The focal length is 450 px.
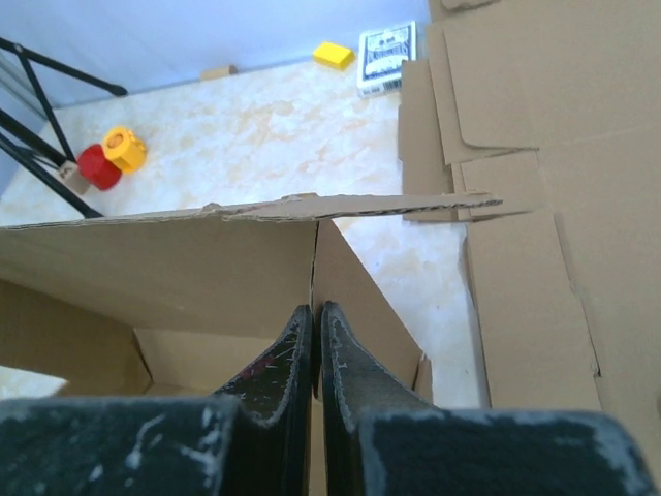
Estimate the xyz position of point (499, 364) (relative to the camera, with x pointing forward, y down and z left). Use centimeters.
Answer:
(28.1, 7.4, -10.7)

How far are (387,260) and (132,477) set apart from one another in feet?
1.189

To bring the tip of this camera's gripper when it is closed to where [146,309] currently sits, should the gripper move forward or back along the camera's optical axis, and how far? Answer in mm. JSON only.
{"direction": "forward", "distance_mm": 153}

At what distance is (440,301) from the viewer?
352 mm

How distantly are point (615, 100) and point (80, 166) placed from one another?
593 millimetres

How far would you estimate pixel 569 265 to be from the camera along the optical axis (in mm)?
302

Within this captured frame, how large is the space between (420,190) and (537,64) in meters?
0.149

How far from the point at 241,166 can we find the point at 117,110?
0.301 m

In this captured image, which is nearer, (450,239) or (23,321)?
(23,321)

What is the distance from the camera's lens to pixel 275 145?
51.3 centimetres

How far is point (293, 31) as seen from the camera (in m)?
0.575

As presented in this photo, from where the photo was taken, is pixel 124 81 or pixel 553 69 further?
pixel 124 81

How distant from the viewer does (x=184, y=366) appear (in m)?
0.362

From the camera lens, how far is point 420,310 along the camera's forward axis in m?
0.354

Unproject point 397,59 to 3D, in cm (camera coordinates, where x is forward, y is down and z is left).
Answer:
(48.5, -20.5, -7.2)

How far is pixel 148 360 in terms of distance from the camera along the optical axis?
37.3cm

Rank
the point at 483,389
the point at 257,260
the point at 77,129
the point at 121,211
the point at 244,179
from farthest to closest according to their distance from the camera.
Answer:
the point at 77,129 → the point at 121,211 → the point at 244,179 → the point at 483,389 → the point at 257,260

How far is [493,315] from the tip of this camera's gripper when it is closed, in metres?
0.188

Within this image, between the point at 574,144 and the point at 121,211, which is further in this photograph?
the point at 121,211

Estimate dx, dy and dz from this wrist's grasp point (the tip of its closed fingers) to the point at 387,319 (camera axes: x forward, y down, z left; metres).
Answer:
(0.078, 0.015, -0.033)

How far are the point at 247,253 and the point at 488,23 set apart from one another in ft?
1.228

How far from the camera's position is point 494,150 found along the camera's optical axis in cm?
36.6

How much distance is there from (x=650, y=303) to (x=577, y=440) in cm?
30.3

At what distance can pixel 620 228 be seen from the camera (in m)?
0.303

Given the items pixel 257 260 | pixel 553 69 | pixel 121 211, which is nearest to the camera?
pixel 257 260

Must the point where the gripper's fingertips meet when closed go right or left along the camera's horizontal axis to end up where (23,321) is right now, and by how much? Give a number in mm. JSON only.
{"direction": "left", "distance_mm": 190}

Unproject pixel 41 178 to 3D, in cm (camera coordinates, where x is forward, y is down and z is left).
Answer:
(50.6, -7.9, 32.9)
